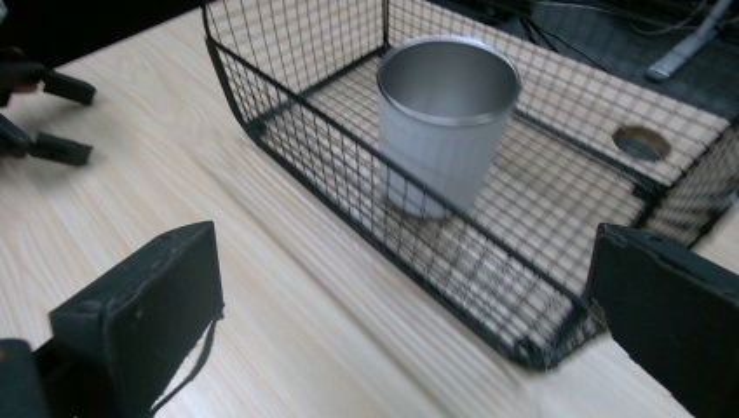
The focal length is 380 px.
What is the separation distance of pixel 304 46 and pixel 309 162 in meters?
0.192

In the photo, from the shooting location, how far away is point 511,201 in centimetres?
30.9

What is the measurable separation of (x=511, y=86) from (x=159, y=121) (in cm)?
33.8

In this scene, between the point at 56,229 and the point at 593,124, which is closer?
the point at 56,229

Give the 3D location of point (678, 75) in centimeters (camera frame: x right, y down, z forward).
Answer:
(108.5, -46.9, 130.9)

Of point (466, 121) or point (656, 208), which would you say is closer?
point (466, 121)

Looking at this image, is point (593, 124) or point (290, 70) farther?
point (290, 70)

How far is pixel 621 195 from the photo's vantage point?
30.9 centimetres

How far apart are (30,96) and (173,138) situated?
0.192 m

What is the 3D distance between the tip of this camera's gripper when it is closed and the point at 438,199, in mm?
89

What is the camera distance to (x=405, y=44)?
24.9 cm

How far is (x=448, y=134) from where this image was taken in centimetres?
21.0

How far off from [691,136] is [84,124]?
1.929ft

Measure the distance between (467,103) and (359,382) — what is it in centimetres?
20.0

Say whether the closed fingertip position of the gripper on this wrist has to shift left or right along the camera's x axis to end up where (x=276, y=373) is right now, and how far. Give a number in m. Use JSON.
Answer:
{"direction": "left", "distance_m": 0.067}

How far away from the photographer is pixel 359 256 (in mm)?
284

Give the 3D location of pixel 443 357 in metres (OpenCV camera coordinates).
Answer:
(0.048, 0.094, 0.240)

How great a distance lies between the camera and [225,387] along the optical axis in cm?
23.3

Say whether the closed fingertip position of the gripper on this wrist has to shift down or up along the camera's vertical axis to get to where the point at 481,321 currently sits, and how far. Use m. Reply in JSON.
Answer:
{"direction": "down", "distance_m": 0.064}

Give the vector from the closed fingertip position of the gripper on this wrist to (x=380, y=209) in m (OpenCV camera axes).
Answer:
(0.001, -0.008, 0.189)

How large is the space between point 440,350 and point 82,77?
0.485m

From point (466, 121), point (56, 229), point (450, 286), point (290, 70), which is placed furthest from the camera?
point (290, 70)

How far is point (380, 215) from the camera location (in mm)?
306

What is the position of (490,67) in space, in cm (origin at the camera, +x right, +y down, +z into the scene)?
(8.0, -9.3, 24.6)

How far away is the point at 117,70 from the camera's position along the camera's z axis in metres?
0.439

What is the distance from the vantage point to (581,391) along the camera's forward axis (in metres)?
0.227

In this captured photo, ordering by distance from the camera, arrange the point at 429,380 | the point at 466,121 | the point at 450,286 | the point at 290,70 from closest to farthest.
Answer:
the point at 466,121, the point at 429,380, the point at 450,286, the point at 290,70
